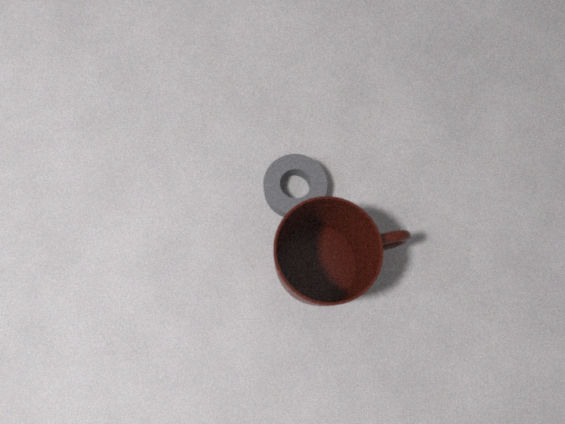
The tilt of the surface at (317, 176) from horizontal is 0°.
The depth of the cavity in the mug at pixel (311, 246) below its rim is 3in.
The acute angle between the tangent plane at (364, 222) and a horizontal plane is 90°.
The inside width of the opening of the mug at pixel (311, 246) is 3in.
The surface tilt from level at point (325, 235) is 0°.
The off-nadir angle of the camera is 15°.
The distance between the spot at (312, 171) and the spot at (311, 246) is 3in.
